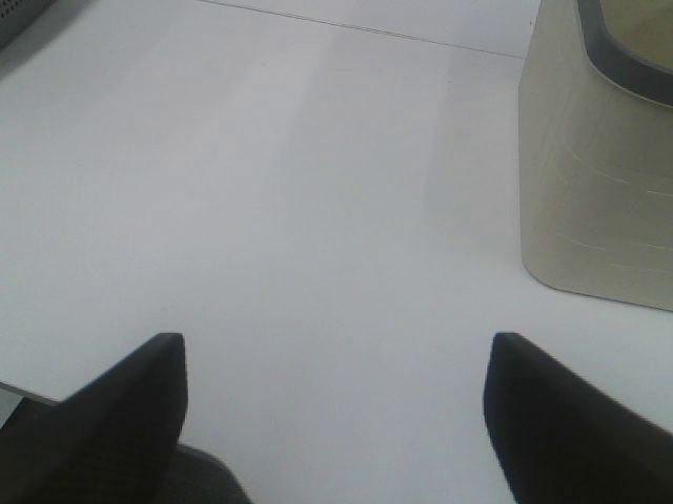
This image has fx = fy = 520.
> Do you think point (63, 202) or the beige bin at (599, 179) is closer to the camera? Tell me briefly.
The beige bin at (599, 179), by the look of it.
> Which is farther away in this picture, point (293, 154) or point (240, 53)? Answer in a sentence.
Point (240, 53) is the more distant one.
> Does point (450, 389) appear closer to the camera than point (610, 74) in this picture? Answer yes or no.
no
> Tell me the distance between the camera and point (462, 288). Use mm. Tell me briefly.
435 millimetres.
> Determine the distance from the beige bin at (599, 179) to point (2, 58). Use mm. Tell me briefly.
675 millimetres
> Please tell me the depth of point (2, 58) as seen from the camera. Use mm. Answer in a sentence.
Its depth is about 645 millimetres.
